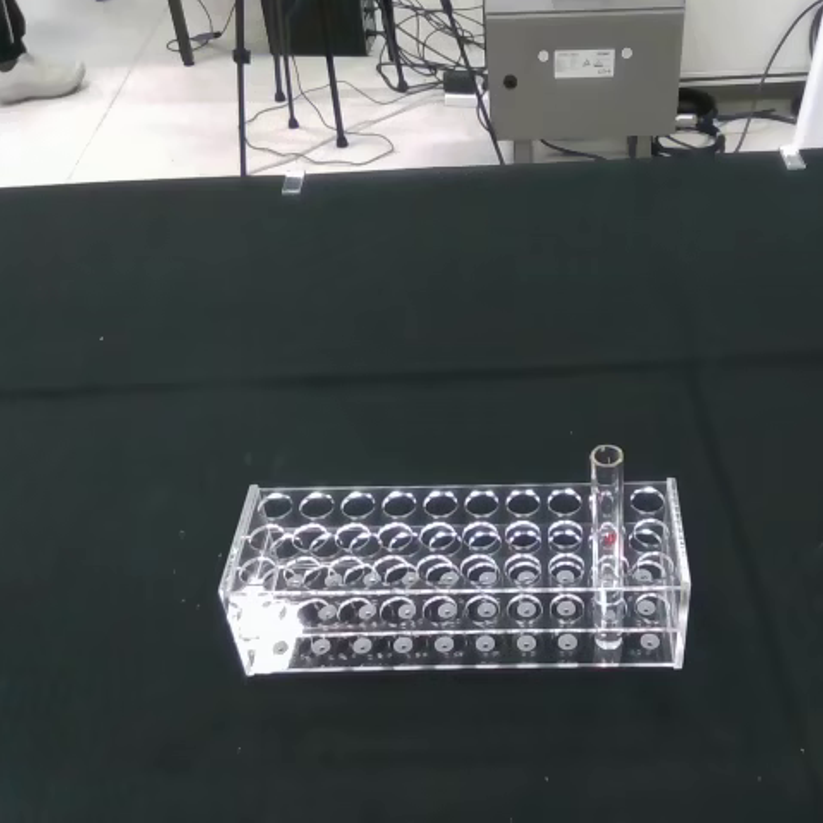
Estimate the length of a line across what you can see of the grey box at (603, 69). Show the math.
Physical size ≈ 36.0 cm
Endpoints: (488, 69), (679, 69)
Apparent size = 679 - 488 = 191 px
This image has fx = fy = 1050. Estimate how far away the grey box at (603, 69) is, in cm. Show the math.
Depth = focal length * physical size / apparent size = 1050 * 36.0 / 191 = 197.9 cm
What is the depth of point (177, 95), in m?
2.785
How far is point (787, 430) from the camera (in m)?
0.745
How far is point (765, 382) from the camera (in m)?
0.787
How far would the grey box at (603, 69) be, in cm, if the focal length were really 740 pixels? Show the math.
Depth = focal length * physical size / apparent size = 740 * 36.0 / 191 = 139.5 cm
